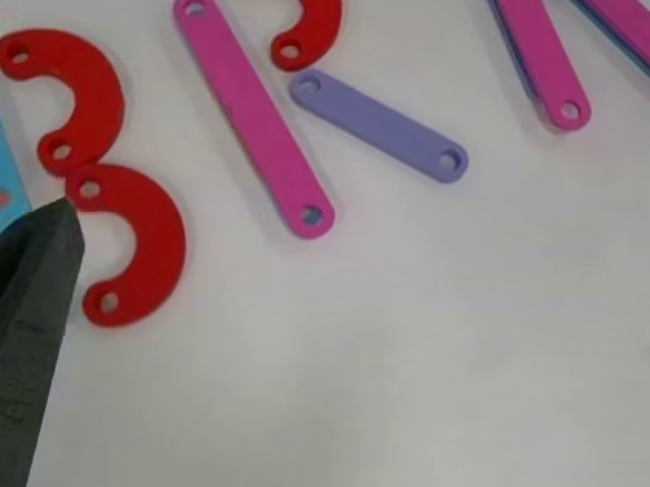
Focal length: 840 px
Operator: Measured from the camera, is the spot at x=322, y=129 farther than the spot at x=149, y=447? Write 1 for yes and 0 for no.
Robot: 1
